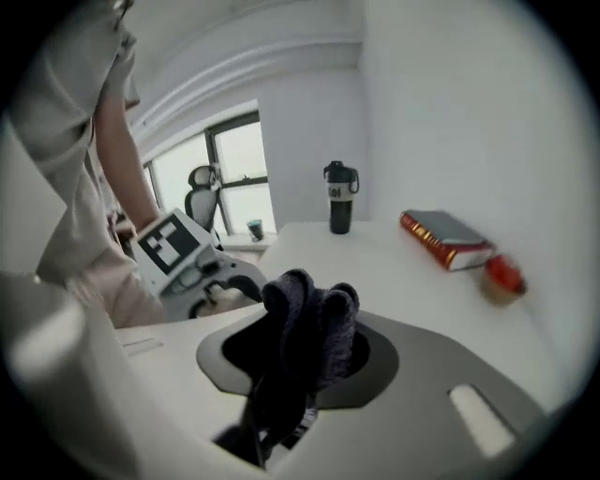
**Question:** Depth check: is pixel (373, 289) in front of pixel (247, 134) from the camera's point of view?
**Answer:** Yes.

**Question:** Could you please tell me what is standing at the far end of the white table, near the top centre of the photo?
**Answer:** A black bottle with a light band

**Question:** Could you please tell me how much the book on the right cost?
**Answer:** Sorry, the photo can't show its price.

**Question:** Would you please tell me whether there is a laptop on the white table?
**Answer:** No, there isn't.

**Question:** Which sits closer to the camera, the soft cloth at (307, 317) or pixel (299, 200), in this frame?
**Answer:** The soft cloth at (307, 317).

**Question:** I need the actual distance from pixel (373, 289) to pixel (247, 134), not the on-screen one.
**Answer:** 209.9 centimeters.

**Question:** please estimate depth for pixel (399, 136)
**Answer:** 60.4 centimeters.

